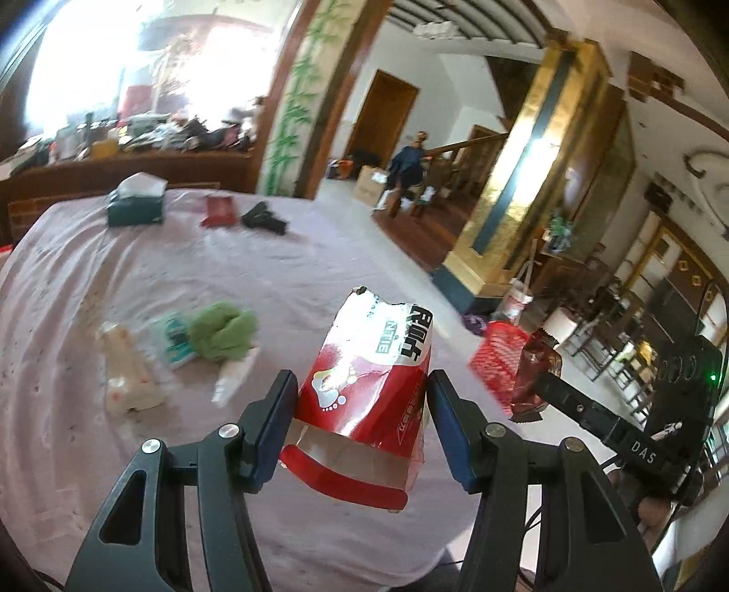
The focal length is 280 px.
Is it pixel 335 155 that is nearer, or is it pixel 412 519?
pixel 412 519

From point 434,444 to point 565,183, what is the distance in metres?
2.311

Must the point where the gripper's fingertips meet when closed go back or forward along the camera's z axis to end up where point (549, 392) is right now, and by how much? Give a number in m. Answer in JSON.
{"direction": "forward", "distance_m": 0.025}

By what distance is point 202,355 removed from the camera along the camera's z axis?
0.919 feet

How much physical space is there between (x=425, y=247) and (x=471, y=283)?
0.797 meters

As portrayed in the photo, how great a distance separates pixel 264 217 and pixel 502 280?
2059mm

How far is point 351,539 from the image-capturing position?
7.75 inches

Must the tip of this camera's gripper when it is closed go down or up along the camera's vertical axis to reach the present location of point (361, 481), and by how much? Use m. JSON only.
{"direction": "down", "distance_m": 0.032}

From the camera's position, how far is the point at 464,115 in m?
4.674

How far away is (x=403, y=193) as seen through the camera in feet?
10.382

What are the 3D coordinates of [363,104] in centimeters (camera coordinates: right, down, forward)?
(0.4, -343.0, 394.1)

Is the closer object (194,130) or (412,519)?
(412,519)

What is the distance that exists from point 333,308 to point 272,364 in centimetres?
16.3

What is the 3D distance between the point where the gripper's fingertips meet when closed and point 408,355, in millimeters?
36

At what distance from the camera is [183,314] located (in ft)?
1.086

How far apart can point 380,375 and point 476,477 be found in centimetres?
4.9

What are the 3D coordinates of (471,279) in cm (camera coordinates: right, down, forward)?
(86.4, -19.1, 212.8)

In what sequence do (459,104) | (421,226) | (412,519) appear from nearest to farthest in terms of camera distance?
(412,519), (421,226), (459,104)

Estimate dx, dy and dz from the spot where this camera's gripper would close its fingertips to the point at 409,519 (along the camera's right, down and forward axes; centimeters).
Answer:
(4.9, 19.4, 9.7)

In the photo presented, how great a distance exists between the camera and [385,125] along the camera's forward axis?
4.416m

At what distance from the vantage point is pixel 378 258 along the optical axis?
2497 millimetres

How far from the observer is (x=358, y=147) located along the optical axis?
454.0cm

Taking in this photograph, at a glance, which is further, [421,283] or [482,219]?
[421,283]

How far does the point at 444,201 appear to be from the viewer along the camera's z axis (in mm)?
3265

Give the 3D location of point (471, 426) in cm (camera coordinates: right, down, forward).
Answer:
(3.3, 3.8, 7.6)

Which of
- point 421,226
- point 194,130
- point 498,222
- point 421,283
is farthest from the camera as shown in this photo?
point 421,226

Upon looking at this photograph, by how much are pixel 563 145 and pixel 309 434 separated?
221.1 centimetres
